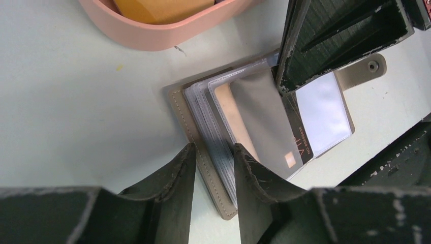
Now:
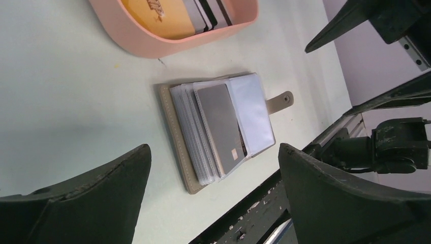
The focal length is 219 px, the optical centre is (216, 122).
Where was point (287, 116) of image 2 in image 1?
[378, 89]
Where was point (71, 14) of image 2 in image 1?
[56, 16]
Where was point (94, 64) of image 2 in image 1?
[90, 73]
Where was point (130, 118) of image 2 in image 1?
[141, 132]
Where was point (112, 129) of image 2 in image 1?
[120, 148]
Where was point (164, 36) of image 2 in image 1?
[168, 17]
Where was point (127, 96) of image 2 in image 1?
[135, 105]
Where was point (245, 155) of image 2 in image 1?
[306, 158]
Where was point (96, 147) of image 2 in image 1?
[103, 172]
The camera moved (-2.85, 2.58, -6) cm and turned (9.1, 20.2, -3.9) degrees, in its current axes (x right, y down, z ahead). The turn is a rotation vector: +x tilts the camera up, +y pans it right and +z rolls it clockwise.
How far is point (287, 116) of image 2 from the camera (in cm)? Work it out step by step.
In image 1: (378, 89)
Lens distortion: small
With the camera's turn undone = (378, 89) rotated by (-9.1, -20.2, 3.9) degrees = (280, 134)
Parallax in y = 134 - 116 = 18 px
Pixels from centre = 134 - 122 = 12 px
Depth = (focal length * move down - pixels from centre * move ahead) / parallax = (219 * 2.58 - 12 * (-6)) / 18 = (565.02 - (-72)) / 18 = 637.02 / 18 = 35.4 cm
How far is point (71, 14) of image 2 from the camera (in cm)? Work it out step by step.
In image 1: (56, 16)
Lens distortion: small
With the camera's turn undone = (56, 16) rotated by (-9.1, -20.2, 3.9) degrees = (-76, 6)
Parallax in x = -76 - 71 = -147 px
Pixels from centre = -76 - 216 = -292 px
Depth = (focal length * move right - pixels from centre * move ahead) / parallax = (219 * (-2.85) - (-292) * (-6)) / (-147) = (-624.15 - 1752) / (-147) = -2376.15 / (-147) = 16.2 cm
